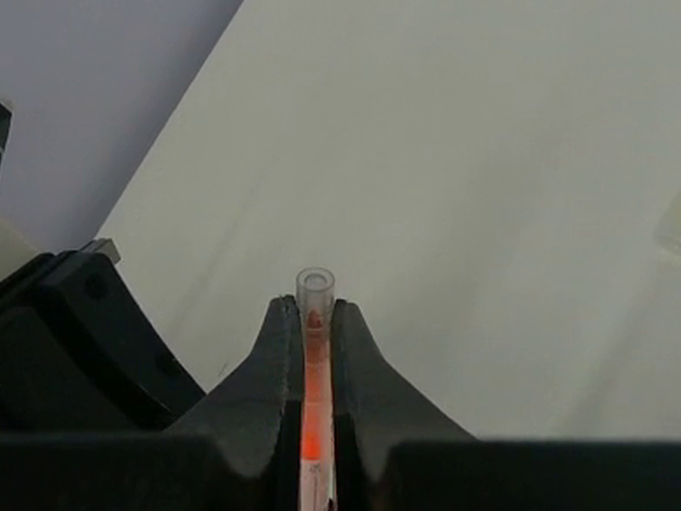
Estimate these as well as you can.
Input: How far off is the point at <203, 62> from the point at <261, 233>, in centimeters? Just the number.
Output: 30.9
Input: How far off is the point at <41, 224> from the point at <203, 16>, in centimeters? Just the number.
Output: 29.1
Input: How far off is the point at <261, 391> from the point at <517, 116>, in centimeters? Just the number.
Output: 40.6
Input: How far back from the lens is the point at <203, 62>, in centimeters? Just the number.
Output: 78.0
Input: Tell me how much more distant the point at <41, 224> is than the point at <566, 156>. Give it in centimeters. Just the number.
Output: 29.3
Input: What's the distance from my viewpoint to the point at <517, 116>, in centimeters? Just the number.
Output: 46.2
